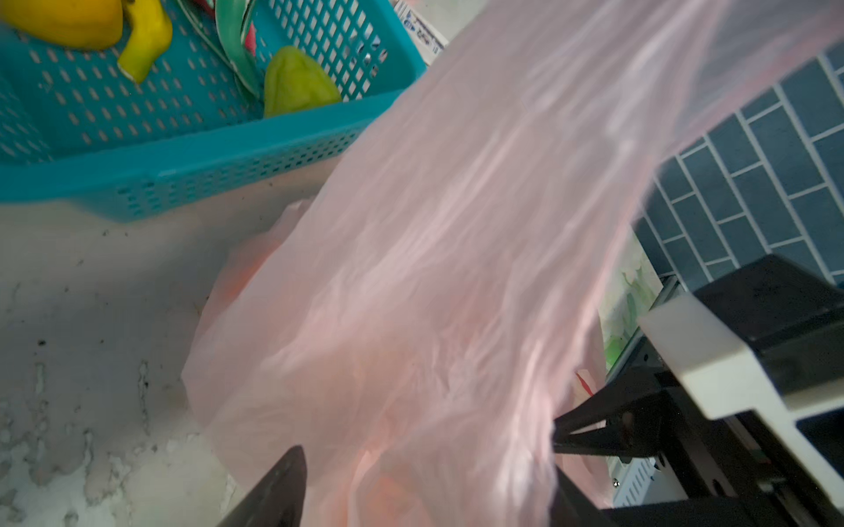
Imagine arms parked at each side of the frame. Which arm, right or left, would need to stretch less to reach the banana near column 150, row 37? Left.
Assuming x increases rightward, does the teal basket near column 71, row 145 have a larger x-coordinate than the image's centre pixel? No.
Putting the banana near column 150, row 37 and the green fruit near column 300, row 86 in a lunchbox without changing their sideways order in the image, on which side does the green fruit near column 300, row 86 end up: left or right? Right.
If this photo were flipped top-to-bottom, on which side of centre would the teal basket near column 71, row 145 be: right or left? Left.
